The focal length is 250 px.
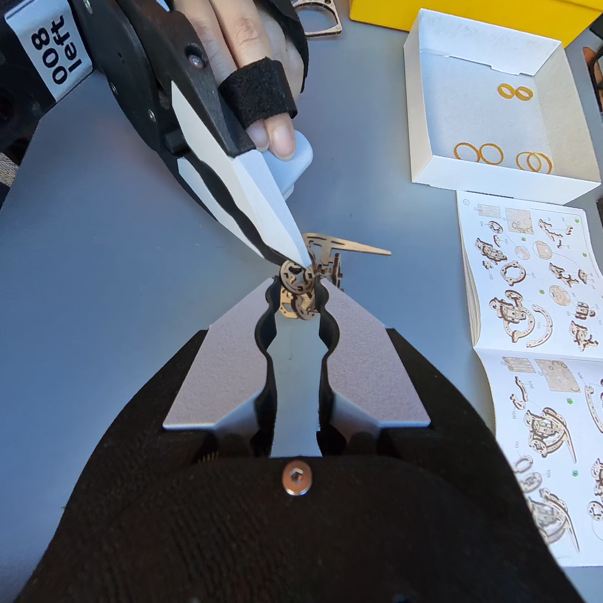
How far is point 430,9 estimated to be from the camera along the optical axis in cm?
27.6

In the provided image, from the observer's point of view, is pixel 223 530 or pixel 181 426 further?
pixel 181 426

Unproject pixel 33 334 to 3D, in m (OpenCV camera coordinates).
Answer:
(-0.182, 0.022, 0.172)

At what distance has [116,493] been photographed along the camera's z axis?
0.168 ft

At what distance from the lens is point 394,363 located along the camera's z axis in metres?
0.08

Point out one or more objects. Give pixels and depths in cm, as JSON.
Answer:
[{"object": "round wooden wheel disc", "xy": [291, 275], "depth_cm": 14.7}, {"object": "open instruction booklet", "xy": [528, 293], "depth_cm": 22.3}, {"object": "small wooden model", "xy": [329, 261], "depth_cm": 16.9}, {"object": "yellow box", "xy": [457, 13], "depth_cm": 27.9}, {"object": "white open box", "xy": [495, 186], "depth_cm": 24.4}, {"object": "grey table", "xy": [97, 261], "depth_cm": 19.0}]

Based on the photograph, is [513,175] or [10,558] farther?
[513,175]

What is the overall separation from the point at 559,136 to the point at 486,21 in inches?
6.06

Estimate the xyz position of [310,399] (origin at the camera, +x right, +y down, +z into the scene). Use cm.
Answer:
(0.6, 7.2, 18.7)

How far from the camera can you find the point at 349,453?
2.26 inches

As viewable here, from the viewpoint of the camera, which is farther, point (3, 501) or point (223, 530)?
point (3, 501)

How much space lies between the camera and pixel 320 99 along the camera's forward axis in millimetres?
257

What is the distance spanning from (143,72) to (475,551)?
19.0cm

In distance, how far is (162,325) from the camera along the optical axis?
185mm

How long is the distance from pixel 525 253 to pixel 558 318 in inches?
2.53

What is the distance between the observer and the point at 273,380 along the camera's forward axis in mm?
76

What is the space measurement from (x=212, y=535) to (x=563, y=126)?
1.430ft

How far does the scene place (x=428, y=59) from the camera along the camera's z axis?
0.29 metres
